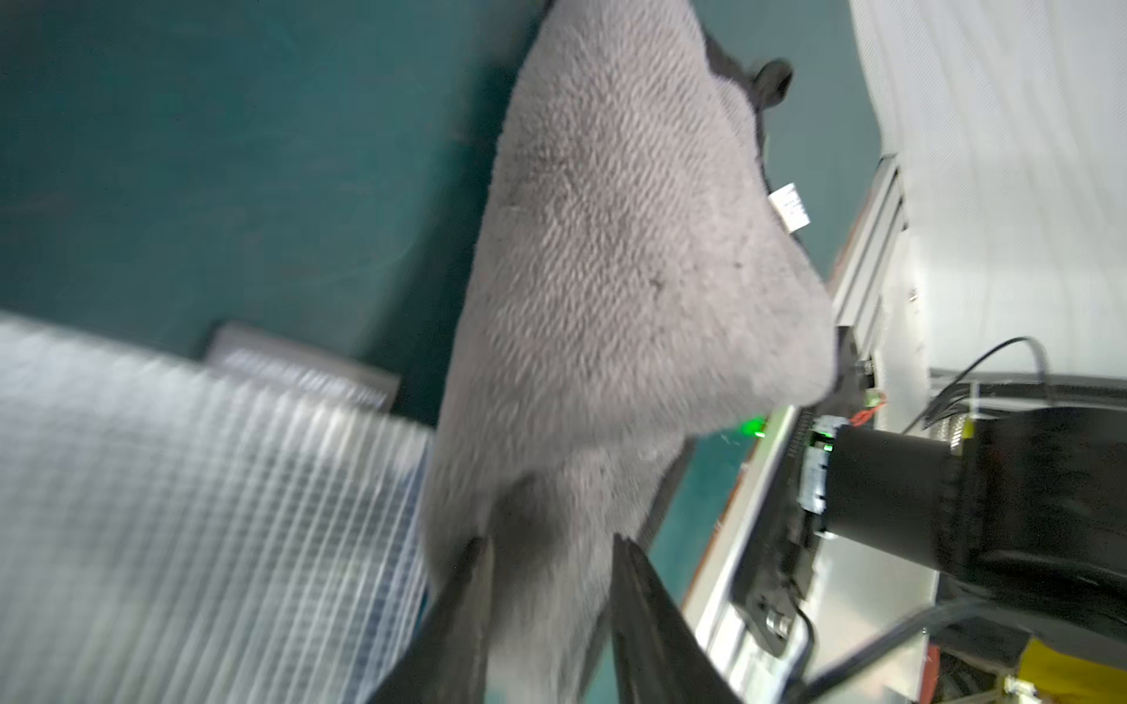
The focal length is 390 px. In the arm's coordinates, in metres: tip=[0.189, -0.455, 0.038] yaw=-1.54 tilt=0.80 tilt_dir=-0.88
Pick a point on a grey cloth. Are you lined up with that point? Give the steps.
Grey cloth: pixel (608, 244)
Where the gripper would land if it went straight down: (529, 546)
Offset right in the picture: about 0.004 m
Offset up in the picture: about 0.071 m
Picture right, in the arm's axes = (cos(yaw), sin(yaw)) = (cos(-1.54), sin(-1.54)) = (0.031, -1.000)
Picture up, in the arm's axes = (-sin(yaw), cos(yaw)) = (1.000, 0.031)
Move = offset right * picture right + offset up * picture up = 0.004 * (0.031, -1.000) + 0.071 * (1.000, 0.031) = (0.071, -0.002) m
Target = tip + move = (0.189, -0.455) + (0.071, -0.002) = (0.260, -0.457) m
Distance to move = sqrt(0.071^2 + (-0.002)^2) = 0.071 m
Lined up (within 0.02 m)? 0.071 >= 0.02, so no
